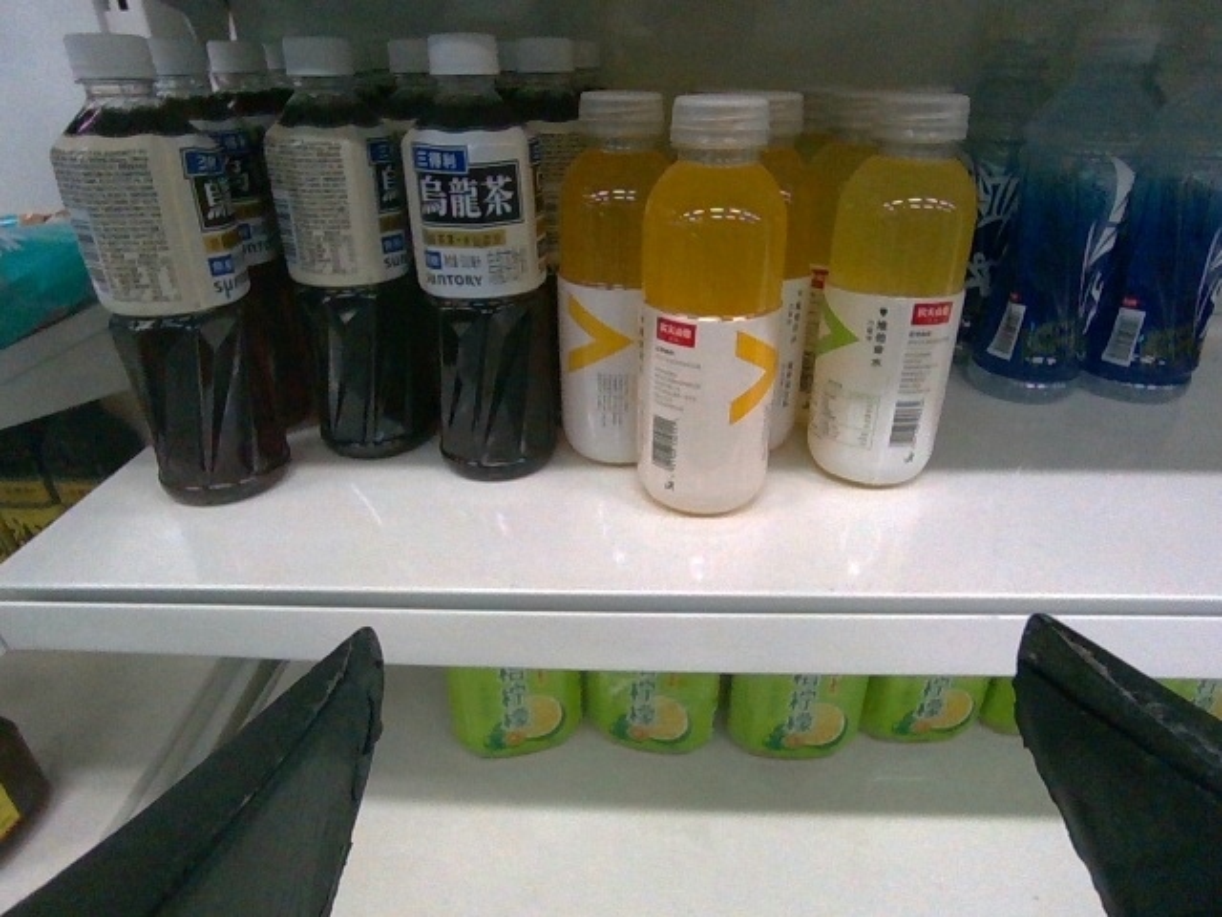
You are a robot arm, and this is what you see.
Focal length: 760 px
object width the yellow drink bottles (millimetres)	59
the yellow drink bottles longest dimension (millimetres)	184
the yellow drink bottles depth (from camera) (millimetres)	321
